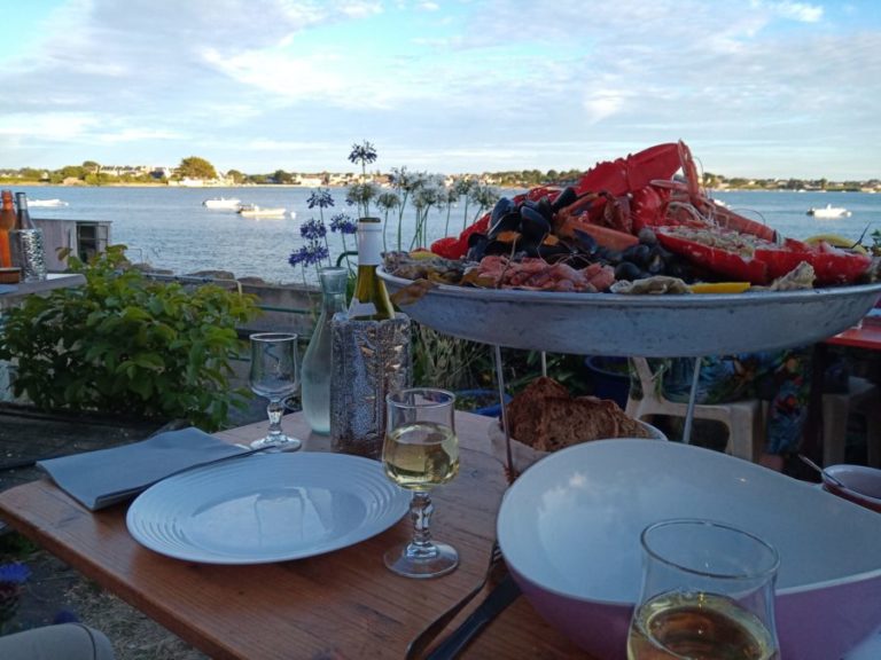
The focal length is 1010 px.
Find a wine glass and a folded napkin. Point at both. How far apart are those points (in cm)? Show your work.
Wine glass: at (421, 472), depth ≈ 87.9 cm
Folded napkin: at (133, 465), depth ≈ 103.9 cm
Difference across the image ≈ 30.0 cm
Depth difference = 103.9 − 87.9 = 16.0 cm
Total distance = √(difference across the image² + depth difference²) = √(30.0² + 16.0²) = 34.0 cm
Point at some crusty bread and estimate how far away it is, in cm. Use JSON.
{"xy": [566, 417], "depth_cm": 96.2}
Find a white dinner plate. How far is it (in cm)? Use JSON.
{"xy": [266, 509], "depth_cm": 96.6}
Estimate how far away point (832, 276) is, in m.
0.825
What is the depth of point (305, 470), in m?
1.043
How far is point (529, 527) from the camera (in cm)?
81.8
